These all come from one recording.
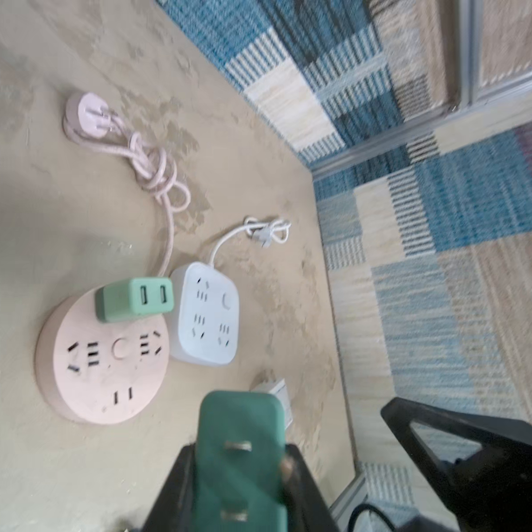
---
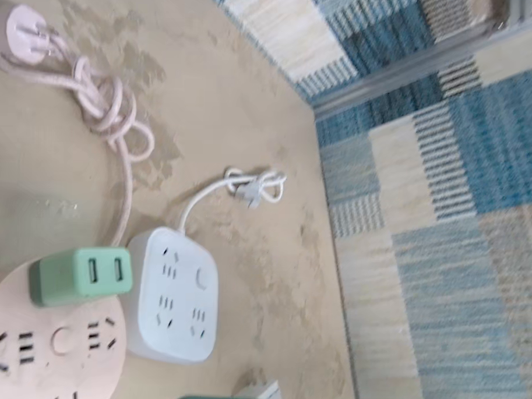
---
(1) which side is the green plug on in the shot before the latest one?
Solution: left
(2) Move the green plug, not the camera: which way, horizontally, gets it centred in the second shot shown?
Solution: right
